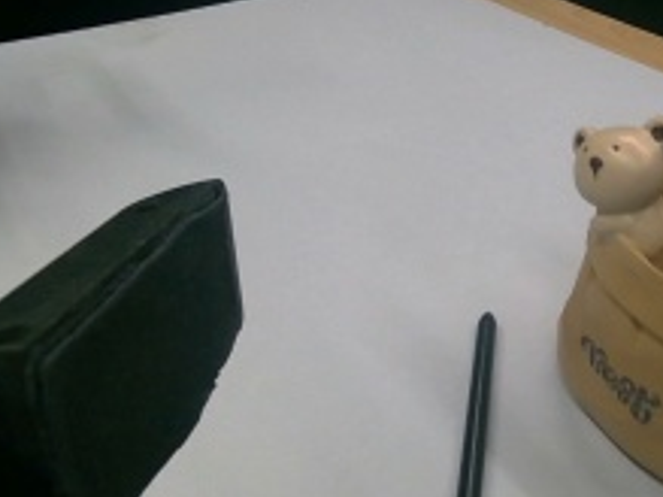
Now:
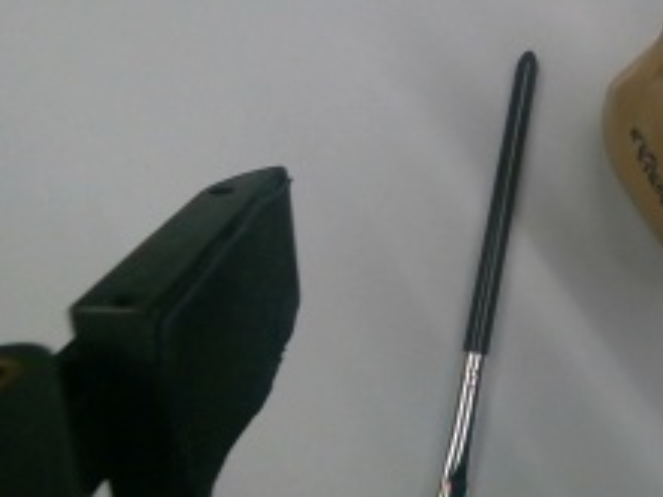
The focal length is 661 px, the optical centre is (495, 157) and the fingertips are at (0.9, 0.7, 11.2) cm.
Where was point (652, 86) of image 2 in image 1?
[587, 290]
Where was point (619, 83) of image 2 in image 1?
[563, 310]
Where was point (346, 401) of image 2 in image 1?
out of view
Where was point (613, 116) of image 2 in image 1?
[564, 343]
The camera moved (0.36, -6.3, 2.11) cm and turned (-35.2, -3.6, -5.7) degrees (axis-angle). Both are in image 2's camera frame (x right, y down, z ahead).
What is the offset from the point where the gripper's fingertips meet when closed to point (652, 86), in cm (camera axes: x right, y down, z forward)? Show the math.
Match in image 1: (587, 290)
Lens distortion: small
With the camera's turn undone = (587, 290) rotated by (35.2, 3.6, 5.7) degrees = (646, -123)
Shift in y = -123 - 86 = -209 px
Pixels from centre = -123 - 157 = -280 px
Depth = (focal length * move down - pixels from centre * move ahead) / shift = (661 * (-6.3) - (-280) * 2.11) / (-209) = (-4164.3 - (-590.8)) / (-209) = -3573.5 / (-209) = 17.1 cm
Right of the camera = (x - centre x) * depth / focal length = (652 - 495) * 17.1 / 661 = 4.1 cm
Down from the camera = (y - centre y) * depth / focal length = (86 - 157) * 17.1 / 661 = -1.8 cm
From the fingertips = (right, down, depth) - fingertips = (4.1, -1.8, 17.1) - (0.9, 0.7, 11.2) = (3.2, -2.5, 5.9) cm
If I closed now, would that point be between the fingertips? no
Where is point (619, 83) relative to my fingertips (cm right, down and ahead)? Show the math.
Match in image 1: (563, 310)
Lens distortion: small
With the camera's turn undone = (563, 310) rotated by (35.2, 3.6, 5.7) degrees = (616, -103)
Shift in y = -103 - 83 = -186 px
Pixels from centre = -103 - 157 = -260 px
Depth = (focal length * move down - pixels from centre * move ahead) / shift = (661 * (-6.3) - (-260) * 2.11) / (-186) = (-4164.3 - (-548.6)) / (-186) = -3615.7 / (-186) = 19.4 cm
Right of the camera = (x - centre x) * depth / focal length = (619 - 495) * 19.4 / 661 = 3.6 cm
Down from the camera = (y - centre y) * depth / focal length = (83 - 157) * 19.4 / 661 = -2.2 cm
From the fingertips = (right, down, depth) - fingertips = (3.6, -2.2, 19.4) - (0.9, 0.7, 11.2) = (2.7, -2.9, 8.2) cm
If I closed now, would that point be between the fingertips? no
